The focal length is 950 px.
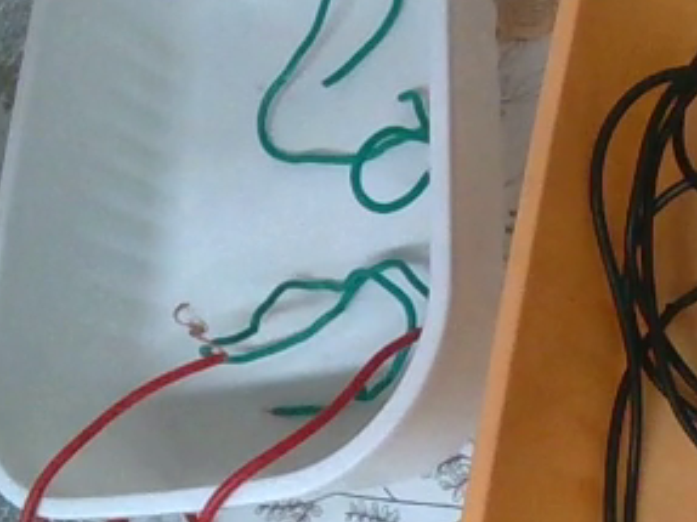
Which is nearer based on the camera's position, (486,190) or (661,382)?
(661,382)

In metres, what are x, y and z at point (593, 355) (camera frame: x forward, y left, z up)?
(0.236, -0.062, -0.024)

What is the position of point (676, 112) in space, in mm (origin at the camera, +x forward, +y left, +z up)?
(237, -85, 39)

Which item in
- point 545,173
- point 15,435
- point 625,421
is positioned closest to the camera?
point 545,173

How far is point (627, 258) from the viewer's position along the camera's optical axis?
23.9cm

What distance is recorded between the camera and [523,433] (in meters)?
0.21

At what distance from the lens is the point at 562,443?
0.23m

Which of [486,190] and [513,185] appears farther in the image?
[513,185]

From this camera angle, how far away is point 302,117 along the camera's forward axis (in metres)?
0.35

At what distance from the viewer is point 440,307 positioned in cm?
22.2

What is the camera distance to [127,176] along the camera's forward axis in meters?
0.36

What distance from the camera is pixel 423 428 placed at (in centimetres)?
23.4

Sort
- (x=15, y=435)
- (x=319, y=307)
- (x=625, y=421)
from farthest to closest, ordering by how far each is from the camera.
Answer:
1. (x=319, y=307)
2. (x=15, y=435)
3. (x=625, y=421)

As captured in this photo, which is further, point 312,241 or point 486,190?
point 312,241

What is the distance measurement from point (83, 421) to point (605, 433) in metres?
0.17

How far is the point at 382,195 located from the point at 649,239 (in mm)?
107

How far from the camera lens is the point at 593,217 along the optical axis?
233 millimetres

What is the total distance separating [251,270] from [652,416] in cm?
15.5

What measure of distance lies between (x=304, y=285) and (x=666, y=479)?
13.7cm

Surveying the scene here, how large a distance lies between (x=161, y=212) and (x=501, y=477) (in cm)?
20.4

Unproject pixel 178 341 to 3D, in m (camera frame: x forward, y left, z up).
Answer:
(0.350, 0.059, -0.028)

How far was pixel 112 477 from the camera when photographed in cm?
29.9

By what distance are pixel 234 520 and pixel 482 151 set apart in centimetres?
14.6
